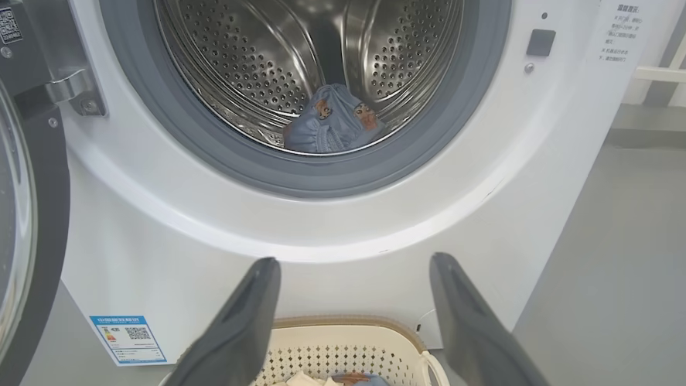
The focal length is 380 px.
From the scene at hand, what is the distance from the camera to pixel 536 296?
0.651 metres

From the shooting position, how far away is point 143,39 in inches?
11.97

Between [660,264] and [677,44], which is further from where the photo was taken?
[677,44]

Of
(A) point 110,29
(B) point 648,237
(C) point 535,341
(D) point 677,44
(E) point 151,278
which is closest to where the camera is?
(A) point 110,29

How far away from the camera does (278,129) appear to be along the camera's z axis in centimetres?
48.9

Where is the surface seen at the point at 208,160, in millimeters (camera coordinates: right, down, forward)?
(-127, -30, 367)

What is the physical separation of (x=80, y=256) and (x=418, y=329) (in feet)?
1.359

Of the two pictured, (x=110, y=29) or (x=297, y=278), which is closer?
(x=110, y=29)

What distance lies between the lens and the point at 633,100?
4.256ft

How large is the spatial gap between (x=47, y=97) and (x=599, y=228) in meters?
0.974

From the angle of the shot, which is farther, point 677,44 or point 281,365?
point 677,44

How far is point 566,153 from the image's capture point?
369 mm

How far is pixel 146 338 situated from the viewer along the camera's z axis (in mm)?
480

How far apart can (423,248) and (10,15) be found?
15.67 inches

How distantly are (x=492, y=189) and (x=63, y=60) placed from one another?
0.396 metres

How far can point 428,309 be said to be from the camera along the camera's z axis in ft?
1.622

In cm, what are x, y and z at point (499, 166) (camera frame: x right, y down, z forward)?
(16.3, -2.7, 38.6)

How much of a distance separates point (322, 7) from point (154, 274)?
0.395 metres

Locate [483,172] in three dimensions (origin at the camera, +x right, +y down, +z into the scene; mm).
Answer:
(148, -21, 390)

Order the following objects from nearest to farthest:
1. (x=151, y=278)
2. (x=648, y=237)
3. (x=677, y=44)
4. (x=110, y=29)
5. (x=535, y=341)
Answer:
(x=110, y=29) → (x=151, y=278) → (x=535, y=341) → (x=648, y=237) → (x=677, y=44)

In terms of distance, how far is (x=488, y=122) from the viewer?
366 millimetres

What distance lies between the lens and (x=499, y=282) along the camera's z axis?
47.5cm

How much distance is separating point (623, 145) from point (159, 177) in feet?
4.408
